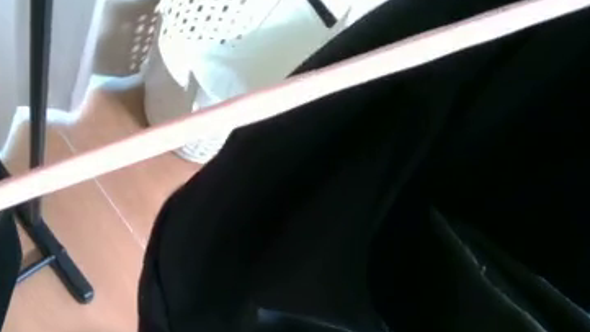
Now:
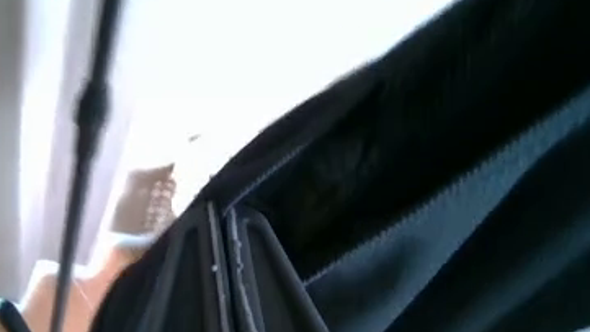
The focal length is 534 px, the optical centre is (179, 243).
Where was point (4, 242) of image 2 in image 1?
out of view
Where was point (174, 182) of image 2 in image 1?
[160, 15]
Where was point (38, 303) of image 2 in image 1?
[18, 151]
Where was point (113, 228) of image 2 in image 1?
[95, 69]
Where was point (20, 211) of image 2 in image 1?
out of view
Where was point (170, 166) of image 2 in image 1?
out of view
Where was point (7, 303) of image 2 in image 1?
out of view
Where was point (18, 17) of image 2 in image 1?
out of view
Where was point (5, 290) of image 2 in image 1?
out of view
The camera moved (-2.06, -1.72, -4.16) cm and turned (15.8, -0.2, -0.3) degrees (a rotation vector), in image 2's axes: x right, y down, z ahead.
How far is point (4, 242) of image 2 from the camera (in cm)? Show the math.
In image 1: out of view, so can't triangulate
Depth by eye ≈ 98.4 cm
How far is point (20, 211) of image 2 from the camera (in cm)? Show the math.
In image 1: out of view, so can't triangulate
Depth by eye ≈ 90.7 cm
